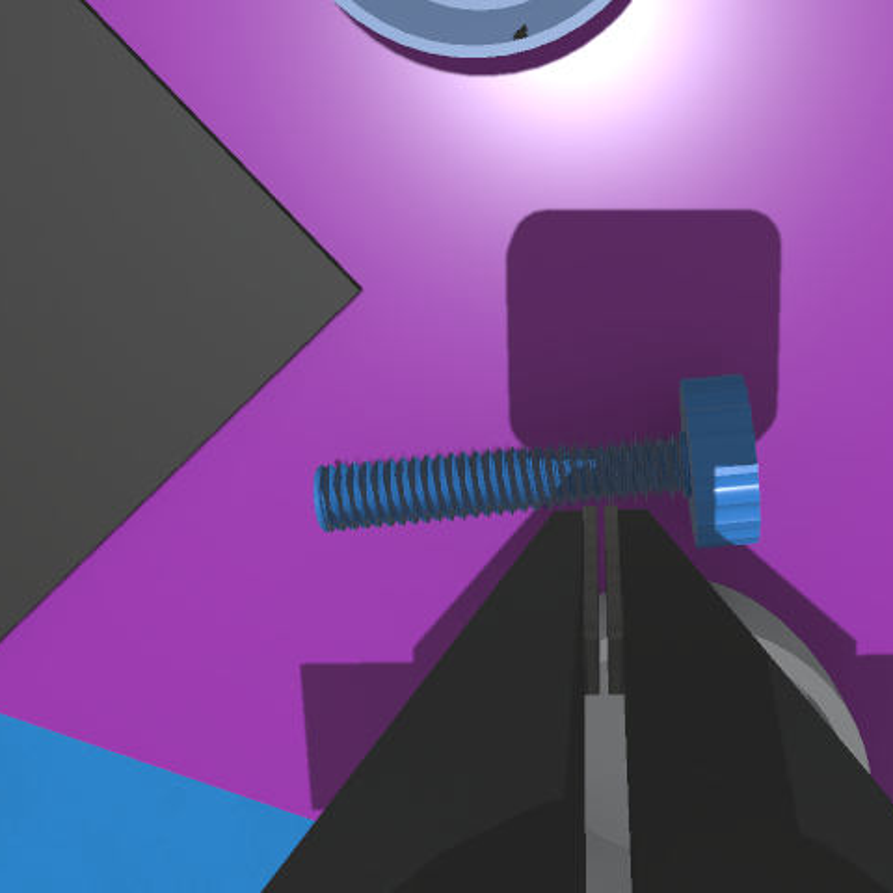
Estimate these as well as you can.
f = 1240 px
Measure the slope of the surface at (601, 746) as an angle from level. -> 0°
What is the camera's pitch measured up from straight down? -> 15°
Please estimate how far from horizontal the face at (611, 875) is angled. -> 84°
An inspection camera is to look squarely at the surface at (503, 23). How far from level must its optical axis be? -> 29°
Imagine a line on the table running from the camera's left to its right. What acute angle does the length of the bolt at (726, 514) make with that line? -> 7°
